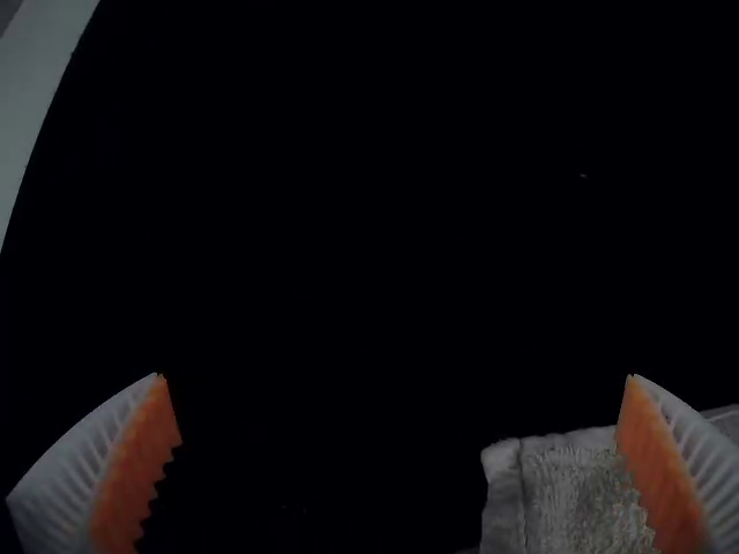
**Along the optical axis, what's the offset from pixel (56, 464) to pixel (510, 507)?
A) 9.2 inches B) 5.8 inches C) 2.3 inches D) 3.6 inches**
D

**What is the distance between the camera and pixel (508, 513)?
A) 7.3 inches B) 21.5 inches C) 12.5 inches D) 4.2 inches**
A

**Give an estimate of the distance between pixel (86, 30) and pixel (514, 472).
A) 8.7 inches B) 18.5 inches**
B

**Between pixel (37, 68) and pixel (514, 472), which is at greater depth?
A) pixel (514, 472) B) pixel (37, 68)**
B

